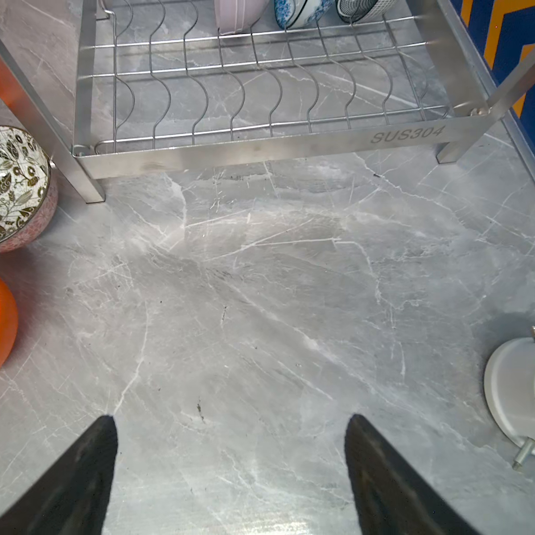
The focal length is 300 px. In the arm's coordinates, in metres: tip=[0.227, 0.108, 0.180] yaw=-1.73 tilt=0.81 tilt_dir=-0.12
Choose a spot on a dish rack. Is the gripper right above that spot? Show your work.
Dish rack: at (188, 97)
Going straight down, the gripper lands at: (240, 398)
Error right in the image ≈ -0.061 m
Error up in the image ≈ 0.309 m
Image right, in the arm's axes = (cos(yaw), sin(yaw)) = (cos(-1.73), sin(-1.73)) = (-0.159, -0.987)
Image up, in the arm's axes = (-sin(yaw), cos(yaw)) = (0.987, -0.159)
Move = error right × image right + error up × image up = -0.061 × (-0.159, -0.987) + 0.309 × (0.987, -0.159) = (0.315, 0.011) m
New position = tip + move = (0.227, 0.108) + (0.315, 0.011) = (0.542, 0.119) m
Distance to move = √(0.315² + 0.011²) = 0.315 m
Lined up (within 0.02 m)? 0.315 ≥ 0.02, so no
